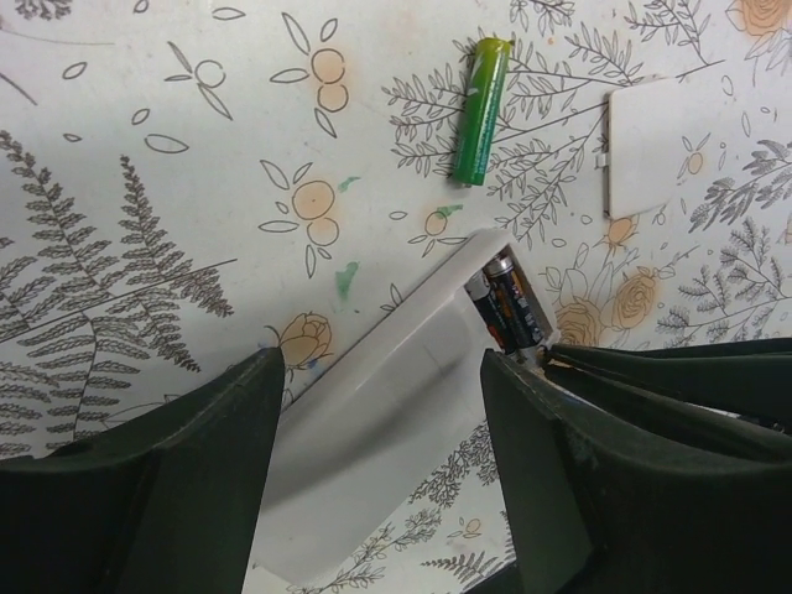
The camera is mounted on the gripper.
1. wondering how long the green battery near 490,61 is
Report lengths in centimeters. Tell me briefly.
4.2 cm, roughly.
